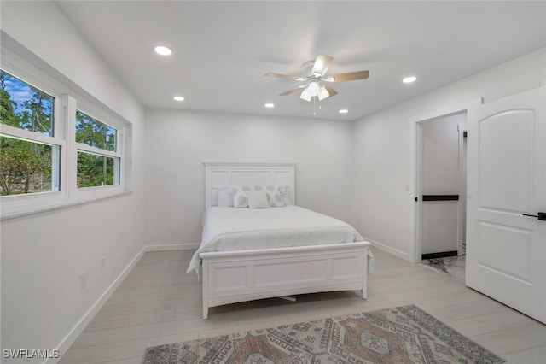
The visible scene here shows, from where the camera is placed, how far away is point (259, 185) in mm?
4207

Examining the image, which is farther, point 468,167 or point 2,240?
point 468,167

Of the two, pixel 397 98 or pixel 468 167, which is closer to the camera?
pixel 468 167

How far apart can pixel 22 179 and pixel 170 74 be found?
1735mm

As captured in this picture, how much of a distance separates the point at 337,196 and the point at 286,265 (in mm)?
2889

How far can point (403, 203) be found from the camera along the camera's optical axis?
362cm

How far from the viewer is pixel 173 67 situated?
2.48 meters

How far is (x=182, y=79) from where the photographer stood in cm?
280

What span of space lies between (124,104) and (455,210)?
5099mm

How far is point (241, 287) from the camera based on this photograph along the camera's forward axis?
215 cm

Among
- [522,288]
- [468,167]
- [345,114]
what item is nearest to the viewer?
[522,288]

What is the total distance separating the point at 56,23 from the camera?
1582 mm

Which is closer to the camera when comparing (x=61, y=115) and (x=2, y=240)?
(x=2, y=240)

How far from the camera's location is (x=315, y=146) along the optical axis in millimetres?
4688

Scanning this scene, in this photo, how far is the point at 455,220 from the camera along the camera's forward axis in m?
3.81

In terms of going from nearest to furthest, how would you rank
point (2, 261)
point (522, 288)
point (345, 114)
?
point (2, 261), point (522, 288), point (345, 114)

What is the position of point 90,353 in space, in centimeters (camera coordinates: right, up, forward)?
(-129, -121, 166)

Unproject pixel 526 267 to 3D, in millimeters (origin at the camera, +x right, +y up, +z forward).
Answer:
(2339, -782, 2160)

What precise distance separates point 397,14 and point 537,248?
2.34m

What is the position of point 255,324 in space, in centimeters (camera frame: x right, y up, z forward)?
(-15, -122, 201)

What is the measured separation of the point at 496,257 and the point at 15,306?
3849 millimetres

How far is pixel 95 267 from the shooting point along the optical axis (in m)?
2.13

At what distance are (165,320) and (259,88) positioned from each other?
2730mm
